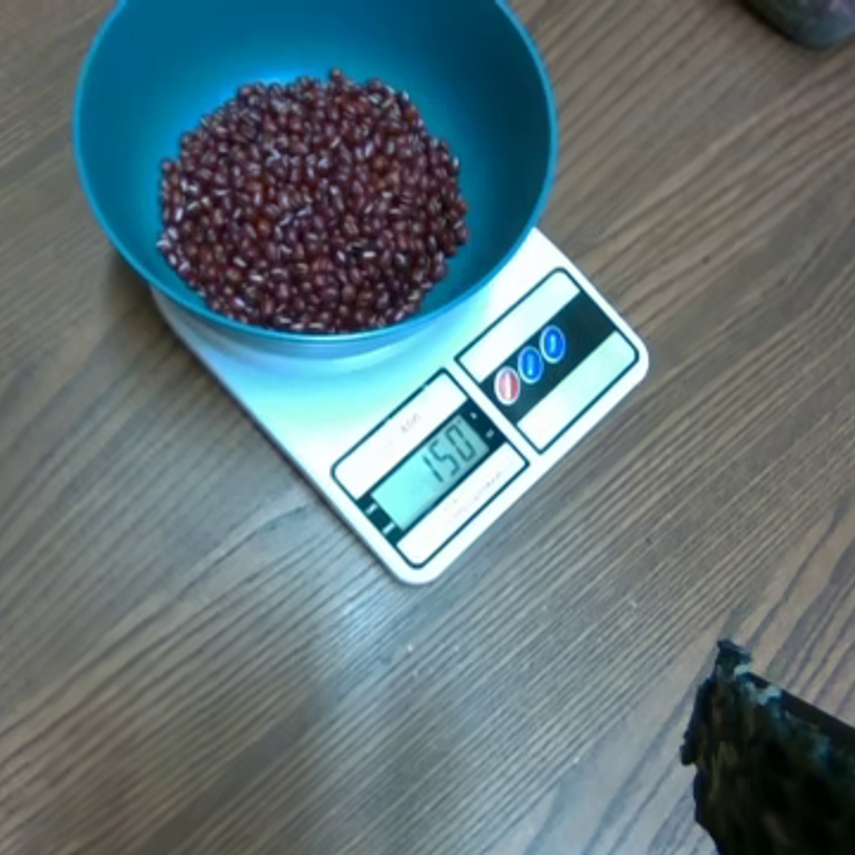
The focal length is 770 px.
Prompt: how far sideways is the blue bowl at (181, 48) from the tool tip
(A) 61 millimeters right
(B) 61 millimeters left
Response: (B) 61 millimeters left

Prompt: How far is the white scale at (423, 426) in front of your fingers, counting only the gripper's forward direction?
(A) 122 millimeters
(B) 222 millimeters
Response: (B) 222 millimeters

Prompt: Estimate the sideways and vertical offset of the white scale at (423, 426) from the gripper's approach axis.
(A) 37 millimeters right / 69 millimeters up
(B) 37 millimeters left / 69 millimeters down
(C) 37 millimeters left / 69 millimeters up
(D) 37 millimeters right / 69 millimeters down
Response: (D) 37 millimeters right / 69 millimeters down

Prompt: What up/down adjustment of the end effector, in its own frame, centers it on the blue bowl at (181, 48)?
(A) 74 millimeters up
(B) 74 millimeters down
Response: (A) 74 millimeters up

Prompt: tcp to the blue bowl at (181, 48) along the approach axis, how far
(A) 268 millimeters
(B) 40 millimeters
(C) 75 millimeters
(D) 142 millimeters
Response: (A) 268 millimeters

